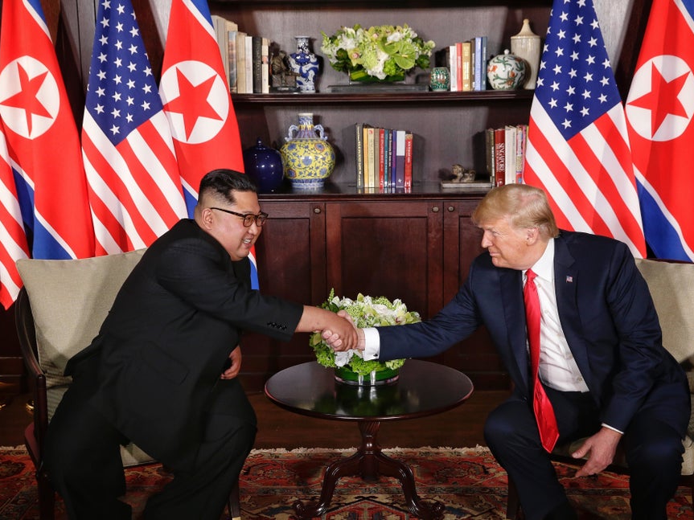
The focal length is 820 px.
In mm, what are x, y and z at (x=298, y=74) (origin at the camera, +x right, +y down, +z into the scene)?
(-258, -993, 4387)

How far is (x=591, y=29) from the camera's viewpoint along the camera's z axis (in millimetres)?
3893

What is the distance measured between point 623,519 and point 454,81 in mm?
2350

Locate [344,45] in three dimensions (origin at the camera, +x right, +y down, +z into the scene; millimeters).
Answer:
(-12, -1095, 4180)

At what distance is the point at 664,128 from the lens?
3.88 metres

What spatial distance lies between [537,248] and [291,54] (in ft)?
7.66

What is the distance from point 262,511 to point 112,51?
7.54 ft

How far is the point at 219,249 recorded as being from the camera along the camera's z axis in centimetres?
259

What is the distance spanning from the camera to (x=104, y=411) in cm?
252

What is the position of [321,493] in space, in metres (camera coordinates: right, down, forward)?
(-0.09, 0.84, 2.97)

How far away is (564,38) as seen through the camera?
3905 mm

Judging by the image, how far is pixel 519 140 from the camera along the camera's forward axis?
4.25m

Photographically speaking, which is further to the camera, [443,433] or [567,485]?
[443,433]

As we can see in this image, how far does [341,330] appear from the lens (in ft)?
8.73

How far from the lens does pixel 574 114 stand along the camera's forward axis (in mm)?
3939

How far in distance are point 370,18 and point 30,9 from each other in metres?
1.74

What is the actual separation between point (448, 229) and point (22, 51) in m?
2.25

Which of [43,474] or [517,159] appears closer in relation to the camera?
[43,474]

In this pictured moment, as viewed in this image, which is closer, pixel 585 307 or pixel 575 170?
pixel 585 307

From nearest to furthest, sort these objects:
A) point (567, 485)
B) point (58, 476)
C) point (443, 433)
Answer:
1. point (58, 476)
2. point (567, 485)
3. point (443, 433)

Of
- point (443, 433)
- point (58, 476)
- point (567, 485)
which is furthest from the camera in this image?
point (443, 433)

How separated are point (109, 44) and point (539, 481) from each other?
283 cm

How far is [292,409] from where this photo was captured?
8.64 ft
